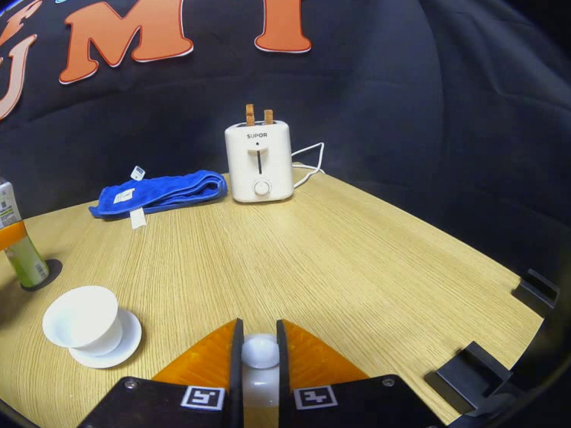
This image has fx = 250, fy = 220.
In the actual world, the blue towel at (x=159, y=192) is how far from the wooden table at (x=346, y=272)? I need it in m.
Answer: ~0.463 meters
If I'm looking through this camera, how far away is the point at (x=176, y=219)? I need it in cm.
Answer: Somewhere near 46.3 centimeters.
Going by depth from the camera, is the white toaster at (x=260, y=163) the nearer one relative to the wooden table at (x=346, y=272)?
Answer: no
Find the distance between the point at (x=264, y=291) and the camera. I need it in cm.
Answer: 25.4 centimeters from the camera.
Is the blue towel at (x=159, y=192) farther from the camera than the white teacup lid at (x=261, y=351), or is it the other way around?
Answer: The blue towel is more distant.
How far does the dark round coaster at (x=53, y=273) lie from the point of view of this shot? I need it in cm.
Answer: Looks like 25.0 centimeters.
